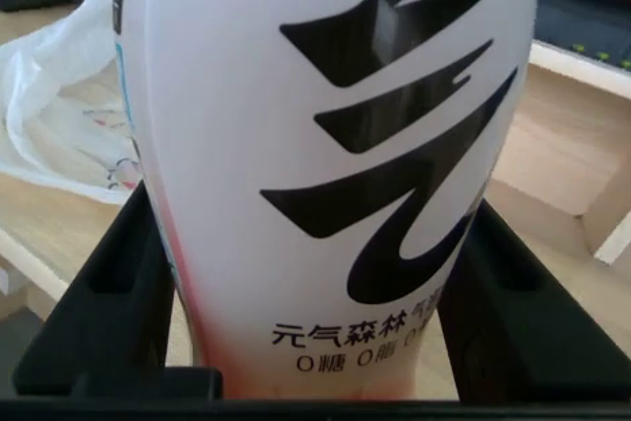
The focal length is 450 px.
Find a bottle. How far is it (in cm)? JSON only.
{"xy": [324, 49], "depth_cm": 5.5}
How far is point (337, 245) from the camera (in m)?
0.069
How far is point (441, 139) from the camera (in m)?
0.064
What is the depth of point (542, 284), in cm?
8.0
